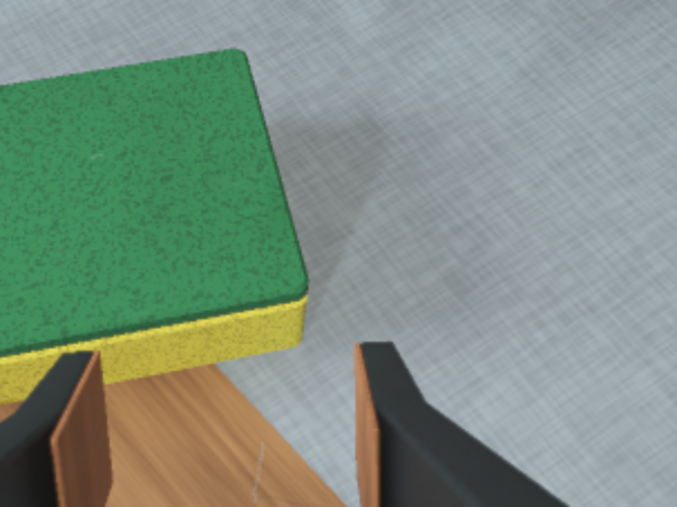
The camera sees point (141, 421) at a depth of 22.4 cm.
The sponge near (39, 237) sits 21.1 cm from the camera.
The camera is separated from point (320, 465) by 22.2 cm.
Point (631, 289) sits 25.4 cm from the camera.
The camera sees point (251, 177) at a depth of 22.4 cm.
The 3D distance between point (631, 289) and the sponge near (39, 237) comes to 14.9 cm.
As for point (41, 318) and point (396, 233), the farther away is point (396, 233).
